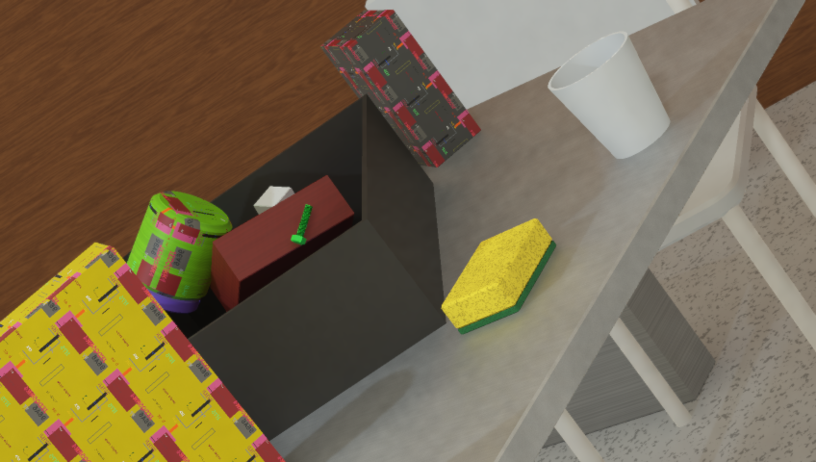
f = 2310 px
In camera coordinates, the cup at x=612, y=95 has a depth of 2.06m.
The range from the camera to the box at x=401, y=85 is 2.43m.
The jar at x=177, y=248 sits 2.28m from the camera.
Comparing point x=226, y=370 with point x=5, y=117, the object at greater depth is point x=5, y=117.
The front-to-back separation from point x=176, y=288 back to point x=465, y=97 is 1.19m.
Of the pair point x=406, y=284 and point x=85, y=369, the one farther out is point x=406, y=284.
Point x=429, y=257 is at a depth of 2.15m.
